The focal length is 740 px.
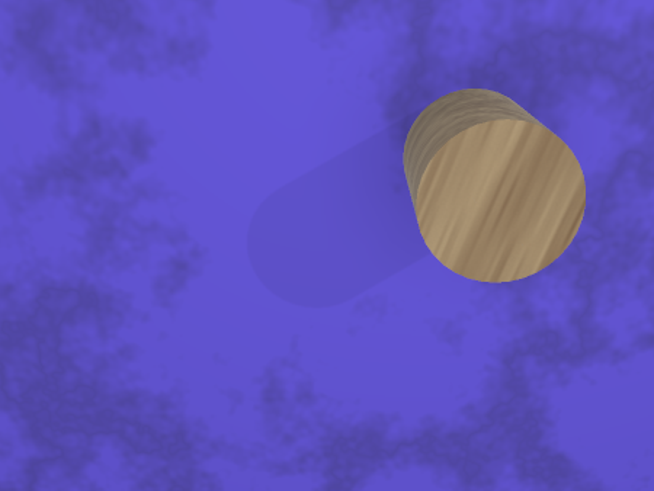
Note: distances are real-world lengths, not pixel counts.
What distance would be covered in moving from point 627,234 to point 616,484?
0.402ft

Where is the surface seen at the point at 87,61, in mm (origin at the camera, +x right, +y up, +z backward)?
(-86, 67, -274)

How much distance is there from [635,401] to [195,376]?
19.2 centimetres

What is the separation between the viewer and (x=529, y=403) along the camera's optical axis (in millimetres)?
318

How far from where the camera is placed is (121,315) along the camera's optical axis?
12.19 inches

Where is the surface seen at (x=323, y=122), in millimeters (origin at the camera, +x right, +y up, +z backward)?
(-1, 46, -279)

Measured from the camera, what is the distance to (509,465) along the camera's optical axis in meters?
0.330

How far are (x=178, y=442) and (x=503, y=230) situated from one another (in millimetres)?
184

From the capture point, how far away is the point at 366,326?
308 mm

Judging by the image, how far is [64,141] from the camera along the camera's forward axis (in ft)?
0.935

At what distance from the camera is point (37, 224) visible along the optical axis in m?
0.297

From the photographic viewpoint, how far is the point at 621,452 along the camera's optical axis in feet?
1.069

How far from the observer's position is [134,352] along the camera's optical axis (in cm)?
31.5
